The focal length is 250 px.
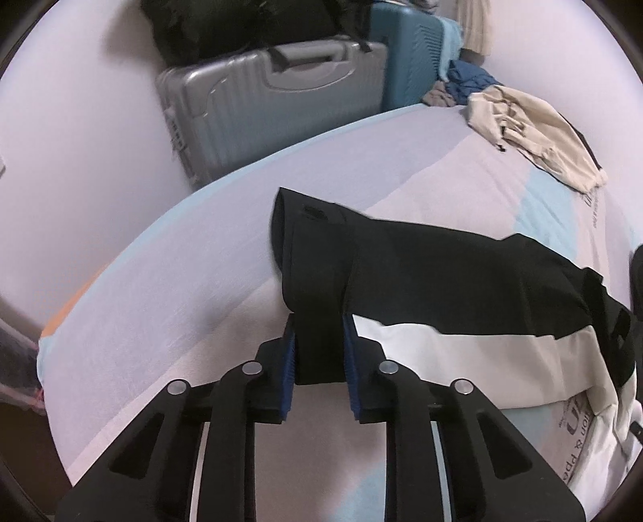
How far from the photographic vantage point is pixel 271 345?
0.317 feet

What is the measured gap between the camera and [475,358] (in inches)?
5.95

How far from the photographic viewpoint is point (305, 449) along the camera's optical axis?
0.13 meters

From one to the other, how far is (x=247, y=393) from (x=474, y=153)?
1.540 ft

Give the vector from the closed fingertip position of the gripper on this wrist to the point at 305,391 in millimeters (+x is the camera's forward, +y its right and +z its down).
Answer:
(18, -8, 47)

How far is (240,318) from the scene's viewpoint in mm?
175

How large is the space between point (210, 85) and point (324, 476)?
1.391 ft

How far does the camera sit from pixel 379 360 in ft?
0.28

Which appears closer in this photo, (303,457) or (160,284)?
(303,457)

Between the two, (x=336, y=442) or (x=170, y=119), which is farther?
(x=170, y=119)

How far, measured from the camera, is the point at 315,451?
128mm

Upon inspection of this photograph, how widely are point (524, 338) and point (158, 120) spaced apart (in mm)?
609

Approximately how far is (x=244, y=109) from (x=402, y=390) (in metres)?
0.39

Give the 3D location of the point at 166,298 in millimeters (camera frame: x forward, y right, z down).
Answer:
(183, -130, 28)

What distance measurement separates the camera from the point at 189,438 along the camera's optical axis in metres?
0.05

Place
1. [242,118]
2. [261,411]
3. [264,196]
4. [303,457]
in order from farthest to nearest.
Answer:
[242,118] > [264,196] > [303,457] > [261,411]

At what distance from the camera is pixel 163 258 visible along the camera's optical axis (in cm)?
20.6

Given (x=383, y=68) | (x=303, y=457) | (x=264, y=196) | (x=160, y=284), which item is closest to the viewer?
(x=303, y=457)

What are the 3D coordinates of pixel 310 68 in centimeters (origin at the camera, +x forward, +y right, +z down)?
(31.3, -1.3, -32.5)

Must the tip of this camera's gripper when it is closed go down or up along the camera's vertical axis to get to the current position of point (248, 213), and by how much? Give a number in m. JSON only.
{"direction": "up", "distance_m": 0.088}

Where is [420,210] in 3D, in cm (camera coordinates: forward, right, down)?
(25.7, 11.4, -6.2)

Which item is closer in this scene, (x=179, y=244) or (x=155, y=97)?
(x=179, y=244)

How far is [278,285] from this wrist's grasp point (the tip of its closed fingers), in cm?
7.1

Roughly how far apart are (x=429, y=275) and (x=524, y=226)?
0.23 meters

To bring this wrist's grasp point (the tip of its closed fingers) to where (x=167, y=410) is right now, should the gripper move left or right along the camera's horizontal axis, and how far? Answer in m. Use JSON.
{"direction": "left", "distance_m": 0.045}

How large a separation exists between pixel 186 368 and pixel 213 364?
0.074 ft

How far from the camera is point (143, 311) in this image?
0.17m
